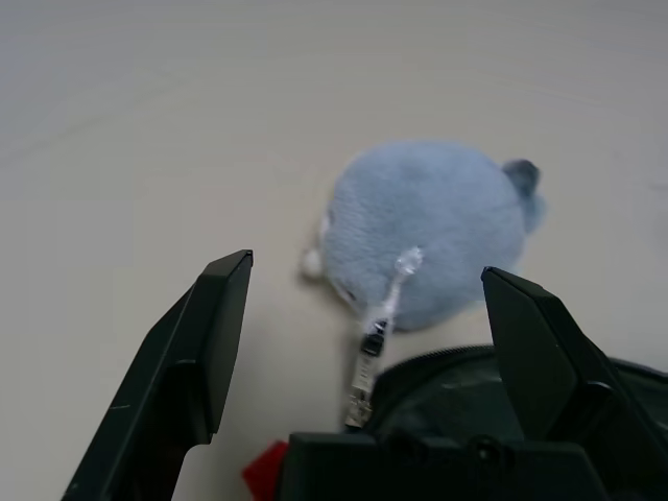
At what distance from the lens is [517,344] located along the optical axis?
0.341ft

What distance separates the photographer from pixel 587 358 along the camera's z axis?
0.271ft

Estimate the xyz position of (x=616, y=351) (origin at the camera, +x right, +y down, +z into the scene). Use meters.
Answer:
(0.137, 0.048, 0.198)

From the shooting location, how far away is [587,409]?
0.080m

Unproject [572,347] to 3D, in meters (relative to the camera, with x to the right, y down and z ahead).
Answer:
(0.049, 0.020, 0.085)

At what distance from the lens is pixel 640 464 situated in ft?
0.228

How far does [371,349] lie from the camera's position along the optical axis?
0.190m

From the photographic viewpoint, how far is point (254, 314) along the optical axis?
0.715ft

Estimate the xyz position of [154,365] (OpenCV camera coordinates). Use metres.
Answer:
(-0.033, 0.021, 0.076)

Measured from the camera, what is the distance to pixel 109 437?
63 millimetres

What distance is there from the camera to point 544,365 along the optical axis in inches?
3.56

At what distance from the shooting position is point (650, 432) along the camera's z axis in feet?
0.227
